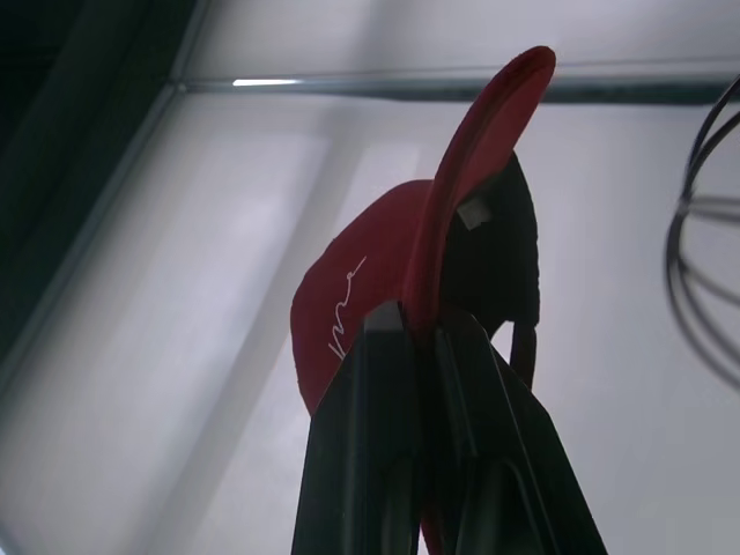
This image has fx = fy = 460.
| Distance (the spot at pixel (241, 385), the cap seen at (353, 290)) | 29.2 inches |
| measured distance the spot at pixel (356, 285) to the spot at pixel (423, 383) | 3.1 inches |
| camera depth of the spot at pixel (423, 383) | 3.0 inches |
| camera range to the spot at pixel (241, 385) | 32.8 inches |
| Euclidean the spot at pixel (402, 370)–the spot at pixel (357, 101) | 37.2 inches |
